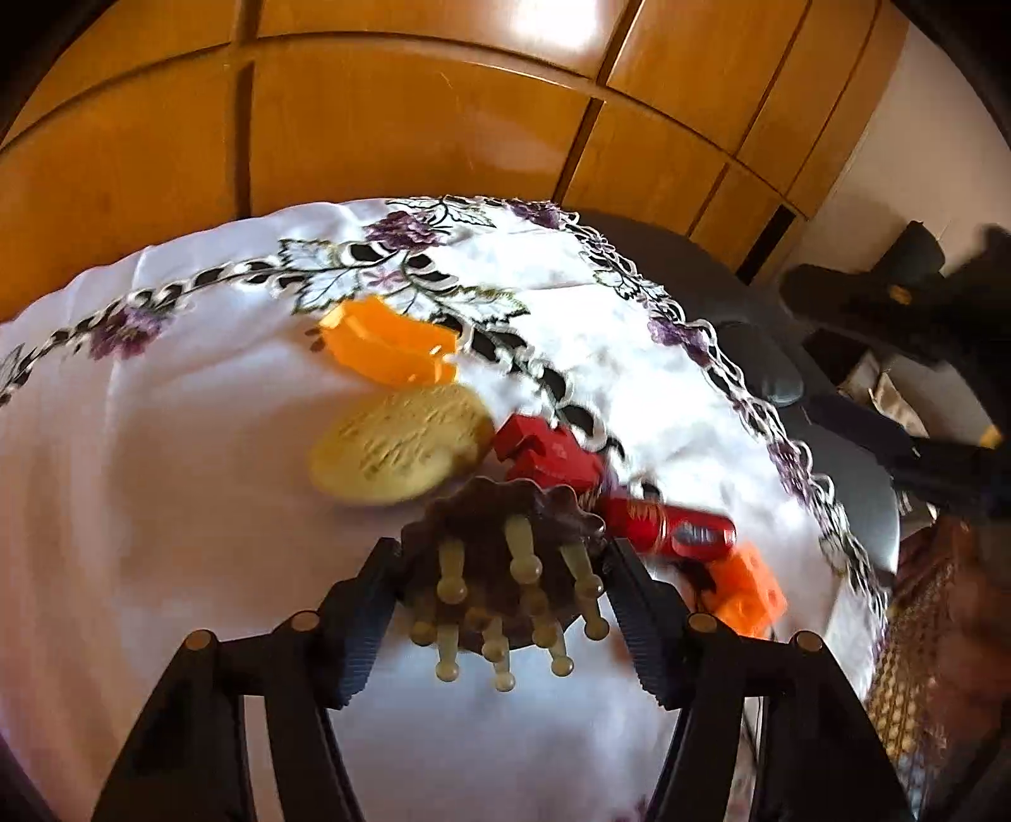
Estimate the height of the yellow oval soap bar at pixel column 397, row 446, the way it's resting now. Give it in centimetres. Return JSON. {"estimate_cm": 2.3}
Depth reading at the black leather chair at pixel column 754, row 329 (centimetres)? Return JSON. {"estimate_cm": 36.8}
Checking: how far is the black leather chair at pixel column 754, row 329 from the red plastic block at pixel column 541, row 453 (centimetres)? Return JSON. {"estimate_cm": 38.2}
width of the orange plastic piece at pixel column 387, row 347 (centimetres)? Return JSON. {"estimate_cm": 3.3}
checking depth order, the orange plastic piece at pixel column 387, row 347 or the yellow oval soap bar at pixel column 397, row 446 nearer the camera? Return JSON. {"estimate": "yellow oval soap bar"}
